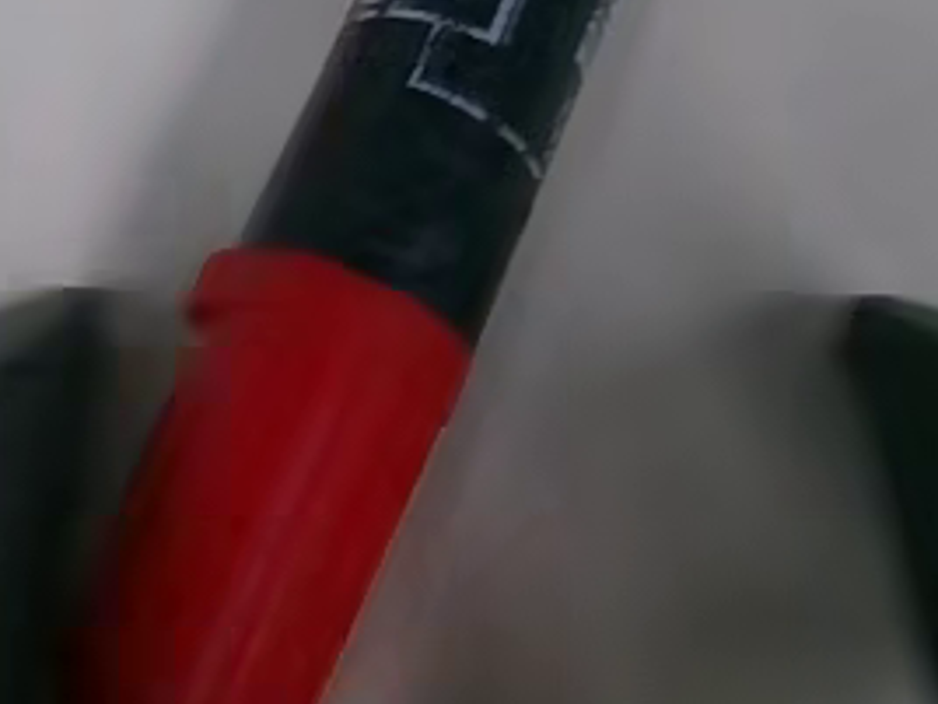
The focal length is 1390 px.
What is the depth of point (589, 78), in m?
0.108
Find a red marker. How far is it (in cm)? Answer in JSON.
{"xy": [337, 323], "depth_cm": 8.5}
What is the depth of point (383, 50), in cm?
9.2
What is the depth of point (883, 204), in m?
0.105
